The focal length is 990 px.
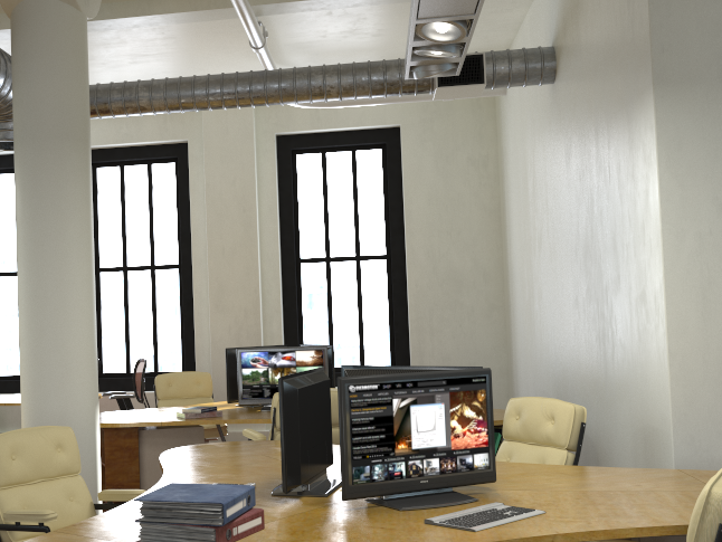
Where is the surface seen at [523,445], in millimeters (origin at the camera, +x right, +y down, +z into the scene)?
(954, 1051, 6231)

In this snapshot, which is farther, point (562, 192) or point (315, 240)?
point (315, 240)

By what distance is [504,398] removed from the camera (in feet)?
41.6

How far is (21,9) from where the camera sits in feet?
20.6

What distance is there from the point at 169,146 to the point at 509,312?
15.9 ft

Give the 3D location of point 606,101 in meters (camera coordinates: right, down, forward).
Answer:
(1.59, -1.13, 7.00)

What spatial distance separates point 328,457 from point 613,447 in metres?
3.00

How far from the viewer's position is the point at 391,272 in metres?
13.0

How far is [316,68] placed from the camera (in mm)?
8791

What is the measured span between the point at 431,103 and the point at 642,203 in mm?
6913

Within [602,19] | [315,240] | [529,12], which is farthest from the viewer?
[315,240]

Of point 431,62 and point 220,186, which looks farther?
point 220,186

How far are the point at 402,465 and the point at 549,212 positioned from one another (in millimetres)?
5437

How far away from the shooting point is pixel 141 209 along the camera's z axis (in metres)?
19.4

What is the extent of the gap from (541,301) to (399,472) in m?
5.93

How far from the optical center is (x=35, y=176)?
20.4ft

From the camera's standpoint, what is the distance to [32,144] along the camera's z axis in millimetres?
6220

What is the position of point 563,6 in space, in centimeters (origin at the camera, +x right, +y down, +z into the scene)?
(157, -210, 830)

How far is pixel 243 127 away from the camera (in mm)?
12654

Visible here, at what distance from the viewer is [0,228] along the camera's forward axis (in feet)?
60.3

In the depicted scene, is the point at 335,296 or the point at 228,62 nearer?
the point at 228,62

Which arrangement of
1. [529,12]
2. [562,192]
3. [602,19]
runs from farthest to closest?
[529,12], [562,192], [602,19]

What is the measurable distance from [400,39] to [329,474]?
6601mm
